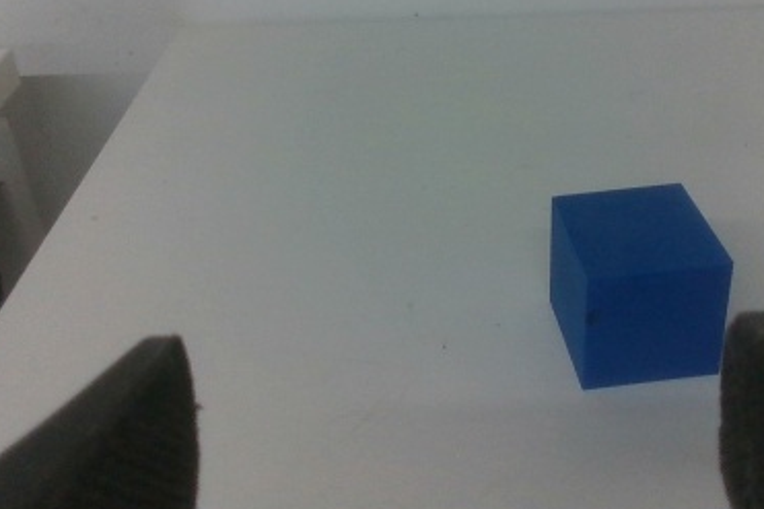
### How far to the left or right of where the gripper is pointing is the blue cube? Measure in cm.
6.4 cm to the right

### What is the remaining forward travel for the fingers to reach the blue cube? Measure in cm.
About 17.8 cm

